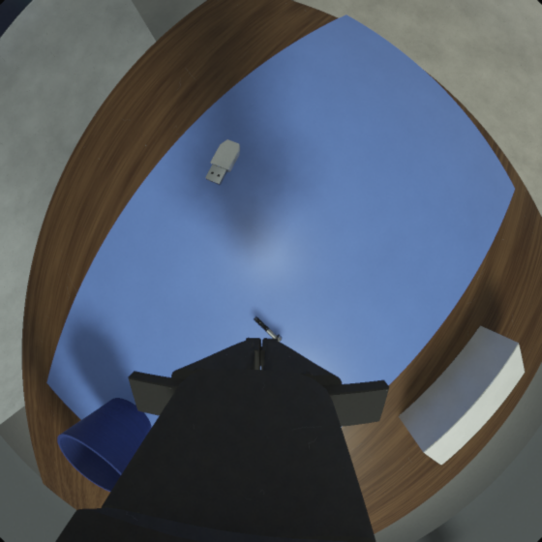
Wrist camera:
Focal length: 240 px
The bolt at [267, 329] sits 0.172m from the camera.
From the bolt at [267, 329] to the block at [465, 395] it is 0.196m.
Checking pixel [154, 73] against the cup at [107, 439], the farther from the camera turns out to be pixel [154, 73].
The depth of the USB stick at [223, 161] is 0.155m.
Looking through the camera, pixel [91, 187] is about 0.163m away.
Judging by eye, the block at [465, 395] is 0.143m from the camera.
The Euclidean distance from the USB stick at [223, 161] to the cup at [107, 439] measures 0.240m.
The depth of pixel [310, 292] is 0.174m.
